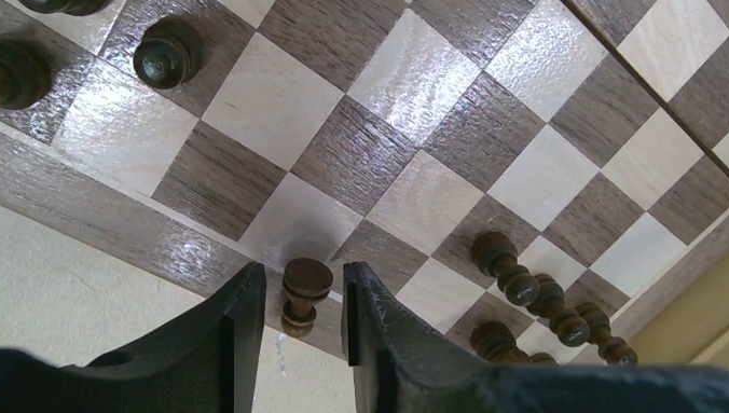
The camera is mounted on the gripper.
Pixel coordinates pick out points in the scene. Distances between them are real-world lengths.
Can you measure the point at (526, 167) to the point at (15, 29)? 15 cm.
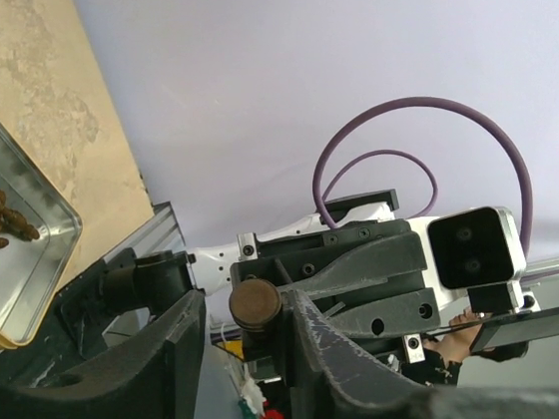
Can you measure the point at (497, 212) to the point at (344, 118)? 57 cm.
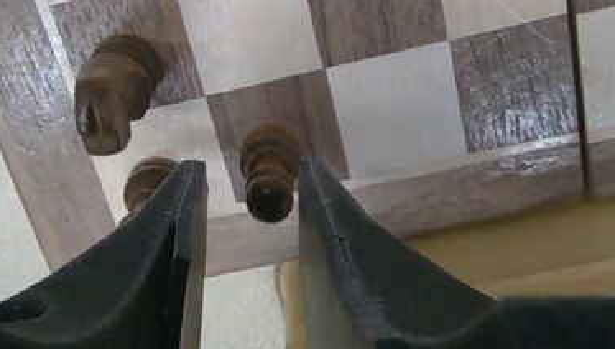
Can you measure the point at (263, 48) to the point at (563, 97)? 7 cm.
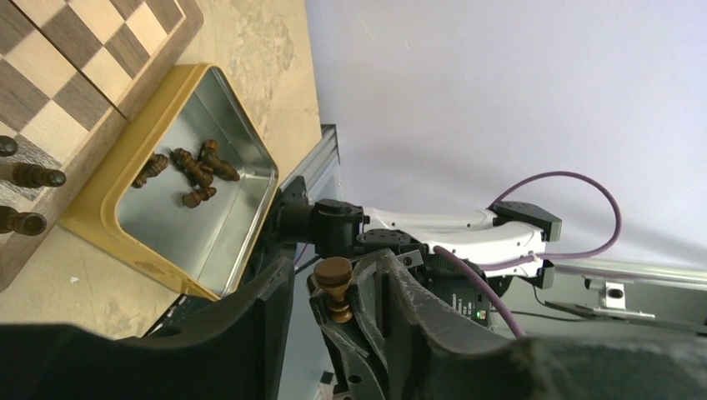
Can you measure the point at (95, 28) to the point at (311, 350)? 70 cm.
